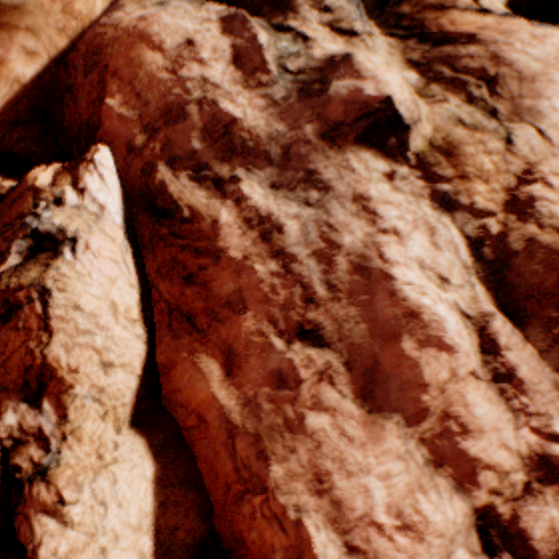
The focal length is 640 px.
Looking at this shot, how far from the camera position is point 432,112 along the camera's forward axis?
22.2ft

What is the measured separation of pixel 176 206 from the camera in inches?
247

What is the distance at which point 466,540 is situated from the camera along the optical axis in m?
5.26

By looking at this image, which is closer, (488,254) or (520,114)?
(488,254)

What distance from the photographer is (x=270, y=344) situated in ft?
18.9

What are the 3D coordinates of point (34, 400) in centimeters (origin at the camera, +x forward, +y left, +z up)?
(562, 231, -114)

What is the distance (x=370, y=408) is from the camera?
5.45 m

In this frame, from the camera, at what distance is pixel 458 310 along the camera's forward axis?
227 inches

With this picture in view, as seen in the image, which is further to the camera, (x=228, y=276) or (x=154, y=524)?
(x=228, y=276)

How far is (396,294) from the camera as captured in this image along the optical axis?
569cm

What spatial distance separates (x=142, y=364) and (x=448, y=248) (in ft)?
9.62

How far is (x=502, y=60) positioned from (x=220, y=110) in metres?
2.78

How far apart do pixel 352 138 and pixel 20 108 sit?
12.7 feet

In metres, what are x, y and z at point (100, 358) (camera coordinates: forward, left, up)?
(5.64, 1.66, -0.73)

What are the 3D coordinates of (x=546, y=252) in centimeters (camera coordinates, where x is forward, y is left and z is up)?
(600, -215, 18)

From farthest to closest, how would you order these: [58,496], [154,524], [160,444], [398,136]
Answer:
1. [398,136]
2. [160,444]
3. [154,524]
4. [58,496]

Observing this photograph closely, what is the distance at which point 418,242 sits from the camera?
5.96 metres

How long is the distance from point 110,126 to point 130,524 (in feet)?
13.4

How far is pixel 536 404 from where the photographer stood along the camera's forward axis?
563 cm

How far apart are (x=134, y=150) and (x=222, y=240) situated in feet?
5.01

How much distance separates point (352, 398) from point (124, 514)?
220 cm

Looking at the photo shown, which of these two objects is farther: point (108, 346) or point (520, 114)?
point (520, 114)

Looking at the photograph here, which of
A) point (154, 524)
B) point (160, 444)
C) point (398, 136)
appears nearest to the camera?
point (154, 524)
